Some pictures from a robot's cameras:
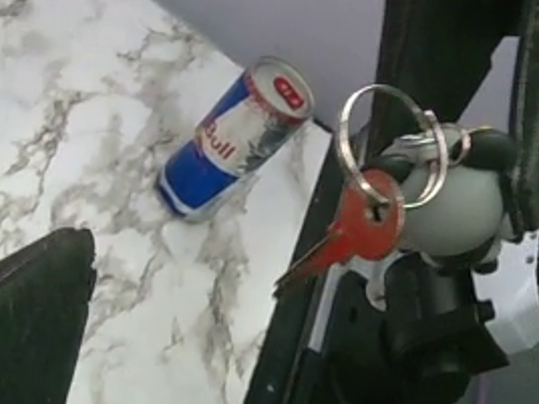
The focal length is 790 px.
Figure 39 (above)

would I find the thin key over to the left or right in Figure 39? right
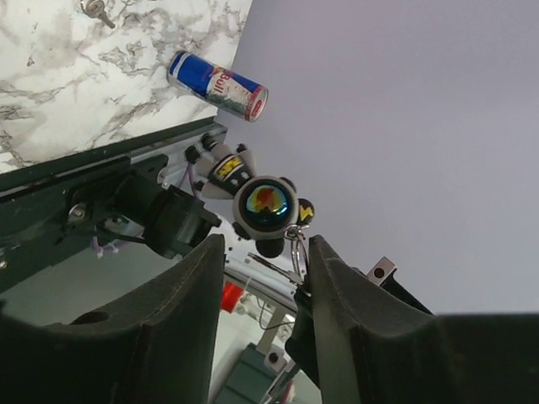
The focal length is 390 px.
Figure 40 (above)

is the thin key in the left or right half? left
